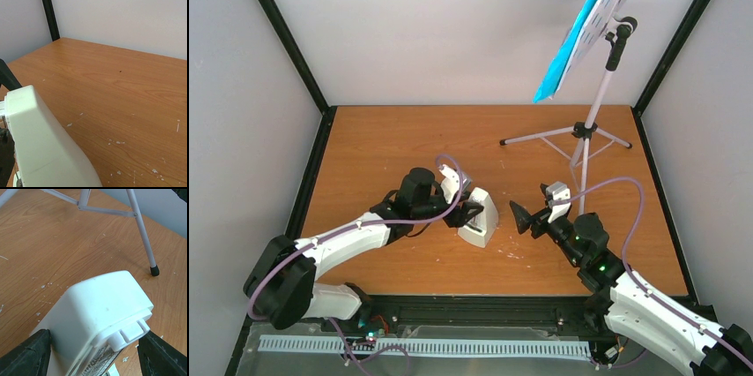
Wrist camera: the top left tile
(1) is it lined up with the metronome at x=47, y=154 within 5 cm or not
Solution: no
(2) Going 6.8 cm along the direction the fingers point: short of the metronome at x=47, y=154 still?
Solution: no
